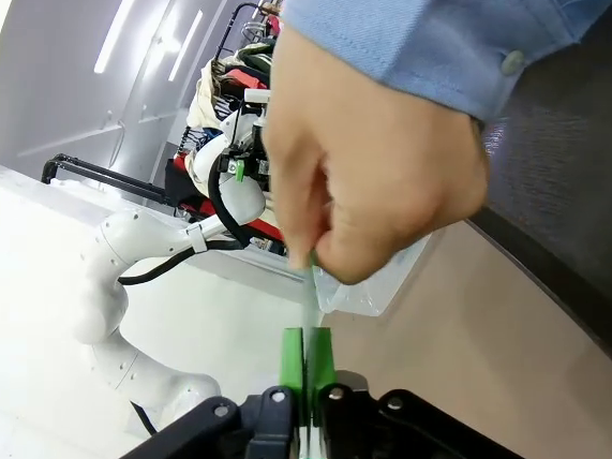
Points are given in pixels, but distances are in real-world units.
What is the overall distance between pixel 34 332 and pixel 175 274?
1041 mm

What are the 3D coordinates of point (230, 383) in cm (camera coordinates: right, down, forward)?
(-42.6, 87.1, 205.4)

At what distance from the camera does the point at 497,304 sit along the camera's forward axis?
0.386m

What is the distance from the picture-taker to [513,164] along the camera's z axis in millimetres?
433

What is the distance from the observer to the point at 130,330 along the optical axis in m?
1.908

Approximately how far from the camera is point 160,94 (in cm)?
465.0

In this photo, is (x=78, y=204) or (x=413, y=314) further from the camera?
(x=78, y=204)

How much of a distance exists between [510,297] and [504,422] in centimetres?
13.2

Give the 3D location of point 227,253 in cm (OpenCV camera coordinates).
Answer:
(-41.9, 12.8, 204.8)

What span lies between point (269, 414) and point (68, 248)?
1.972m

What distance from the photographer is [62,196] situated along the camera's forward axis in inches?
69.46

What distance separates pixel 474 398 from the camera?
1.185 feet

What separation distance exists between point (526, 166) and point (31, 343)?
2541mm

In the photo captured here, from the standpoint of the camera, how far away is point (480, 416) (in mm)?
338

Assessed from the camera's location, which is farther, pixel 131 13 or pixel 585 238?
pixel 131 13

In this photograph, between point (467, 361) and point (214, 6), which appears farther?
point (214, 6)

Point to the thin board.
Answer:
(308, 298)

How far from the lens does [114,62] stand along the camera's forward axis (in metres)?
2.897
